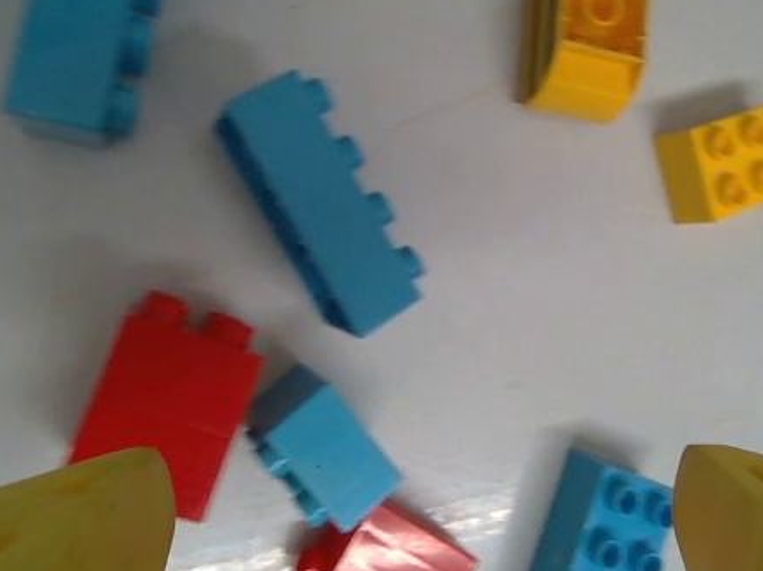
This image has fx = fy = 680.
**Viewing this photo upside down, on which side of the red plastic brick at 168,395 does the light blue plastic studded brick at 324,447 appear: right or left?**
left

**After a horizontal flip of the picture, would the red plastic brick at 168,395 sit further to the right or left than the light blue plastic studded brick at 324,447?**
right

